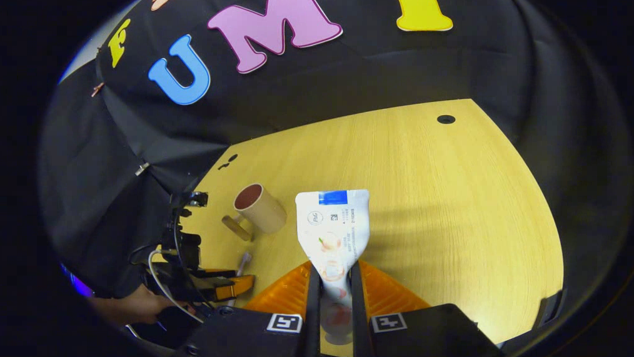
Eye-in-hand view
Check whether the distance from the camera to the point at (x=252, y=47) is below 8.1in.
no
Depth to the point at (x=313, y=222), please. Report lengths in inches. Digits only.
4.8
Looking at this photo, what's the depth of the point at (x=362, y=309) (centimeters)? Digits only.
7.7
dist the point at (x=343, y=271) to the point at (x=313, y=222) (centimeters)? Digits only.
4.1
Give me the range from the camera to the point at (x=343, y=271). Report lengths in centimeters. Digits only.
11.5
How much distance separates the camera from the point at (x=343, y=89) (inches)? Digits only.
23.1
